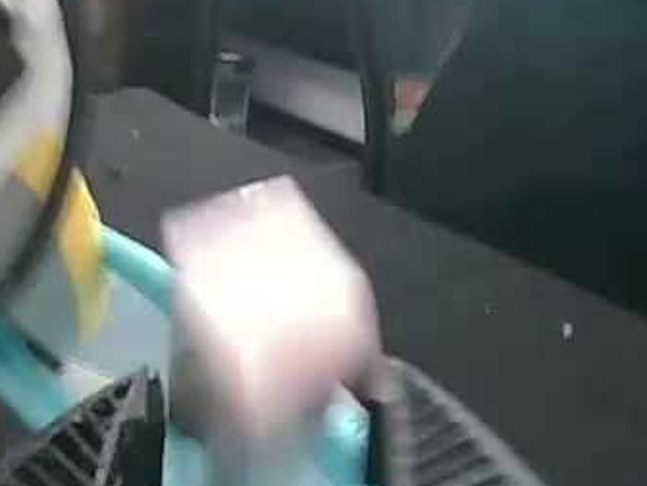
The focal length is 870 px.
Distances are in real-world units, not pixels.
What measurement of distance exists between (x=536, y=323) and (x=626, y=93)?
1.033ft

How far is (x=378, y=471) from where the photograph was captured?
11.5 cm

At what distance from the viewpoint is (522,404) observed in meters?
0.379

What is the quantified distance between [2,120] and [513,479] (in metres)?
0.081

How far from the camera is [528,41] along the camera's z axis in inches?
28.67

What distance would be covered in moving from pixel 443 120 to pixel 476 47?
73 mm

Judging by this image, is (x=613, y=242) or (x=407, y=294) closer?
(x=407, y=294)

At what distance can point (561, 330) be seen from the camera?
438 mm

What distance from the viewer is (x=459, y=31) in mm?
776

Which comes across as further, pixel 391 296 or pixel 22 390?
pixel 391 296

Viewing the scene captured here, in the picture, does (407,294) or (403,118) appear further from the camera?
(403,118)

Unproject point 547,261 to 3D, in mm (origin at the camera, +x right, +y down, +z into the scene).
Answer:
(191, 16, 769)

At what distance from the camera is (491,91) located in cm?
76.5

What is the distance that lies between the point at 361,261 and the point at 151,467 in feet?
1.174

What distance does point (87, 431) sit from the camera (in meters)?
0.111

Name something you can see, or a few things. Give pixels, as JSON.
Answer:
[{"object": "eraser", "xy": [262, 292]}]

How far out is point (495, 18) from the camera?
743 millimetres

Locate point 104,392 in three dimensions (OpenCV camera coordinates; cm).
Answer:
(-3.0, 2.0, 11.7)
